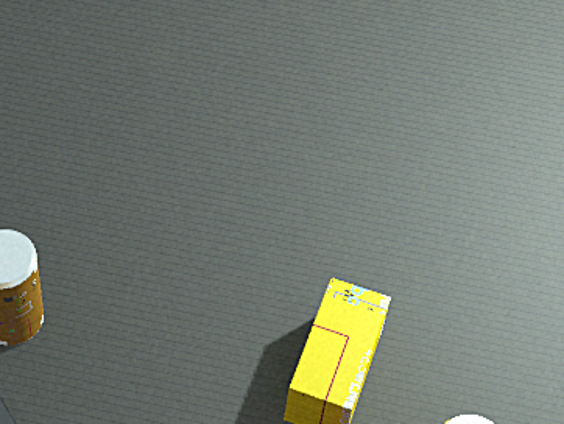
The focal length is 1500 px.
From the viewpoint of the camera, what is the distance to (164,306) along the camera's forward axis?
5.029 ft

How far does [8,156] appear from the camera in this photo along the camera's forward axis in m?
1.618

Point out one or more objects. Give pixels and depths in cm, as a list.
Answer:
- box [335,359]: 143.5 cm
- can [5,286]: 139.6 cm

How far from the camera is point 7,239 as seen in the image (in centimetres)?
142.0

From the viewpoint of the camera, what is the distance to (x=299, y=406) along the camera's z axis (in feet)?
4.718

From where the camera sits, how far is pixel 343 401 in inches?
55.60

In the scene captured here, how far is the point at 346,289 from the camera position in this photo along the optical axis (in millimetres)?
1478
